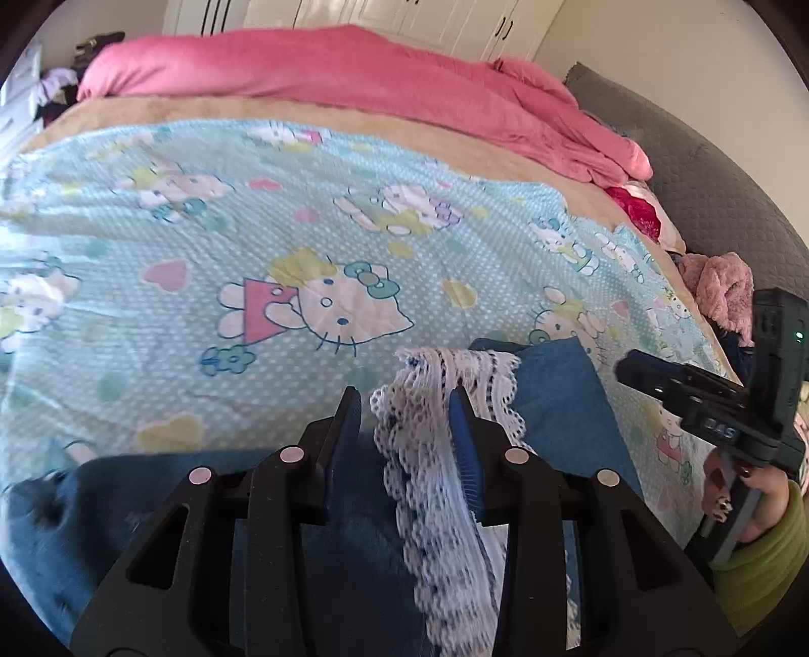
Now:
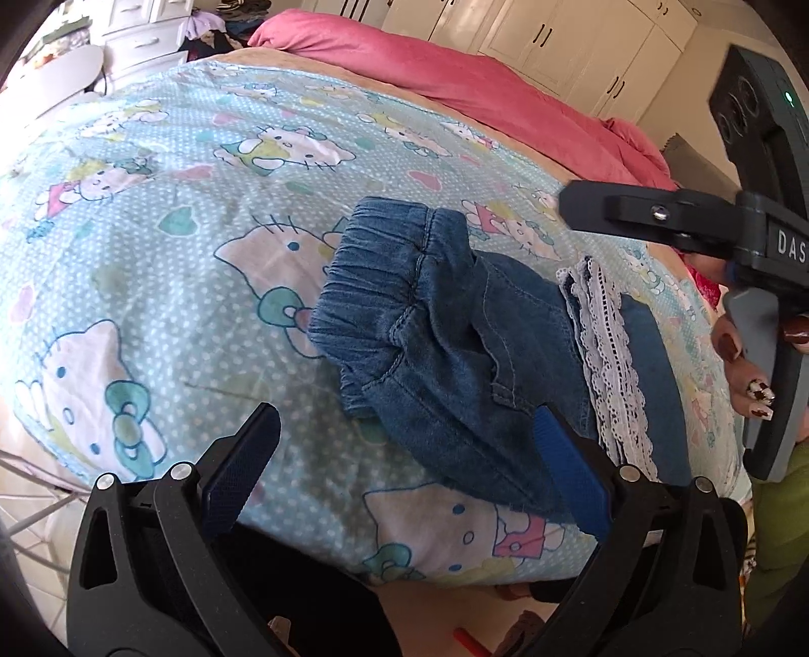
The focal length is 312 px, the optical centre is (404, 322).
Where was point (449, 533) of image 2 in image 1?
out of view
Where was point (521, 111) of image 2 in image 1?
[374, 76]
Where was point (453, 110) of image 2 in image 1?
[283, 103]
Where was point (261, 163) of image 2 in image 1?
[3, 353]
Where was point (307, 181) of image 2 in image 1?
[31, 371]
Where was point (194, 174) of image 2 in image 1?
out of view
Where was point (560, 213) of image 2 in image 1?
moved
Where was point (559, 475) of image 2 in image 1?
on the gripper
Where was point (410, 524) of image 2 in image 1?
out of view
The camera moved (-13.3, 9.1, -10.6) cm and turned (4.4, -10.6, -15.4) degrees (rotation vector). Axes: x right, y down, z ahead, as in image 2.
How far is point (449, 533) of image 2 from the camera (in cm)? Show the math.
Match in image 1: out of view, so can't triangulate
Depth by eye ≈ 12.3 cm
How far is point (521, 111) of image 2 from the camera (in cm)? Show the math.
Match in image 1: (374, 76)
Lens distortion: too large to triangulate
Depth by eye ≈ 59.9 cm
